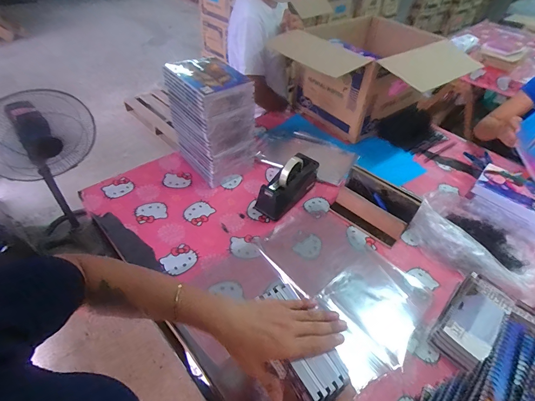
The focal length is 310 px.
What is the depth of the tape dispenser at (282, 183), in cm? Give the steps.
Opposite edges: (260, 213), (313, 160)
Physical size ≈ 20.7 cm
Size in pixels = √((313 − 260)² + (213 − 160)²) = 75 px
Distance from the camera = focal length × physical size / size in pixels = 310 × 20.7 / 75 = 85.6 cm
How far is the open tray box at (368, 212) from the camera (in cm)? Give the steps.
Opposite edges: (341, 186), (408, 225)
Physical size ≈ 20.5 cm
Size in pixels = √((408 − 341)² + (225 − 186)²) = 78 px
Distance from the camera = focal length × physical size / size in pixels = 310 × 20.5 / 78 = 81.5 cm
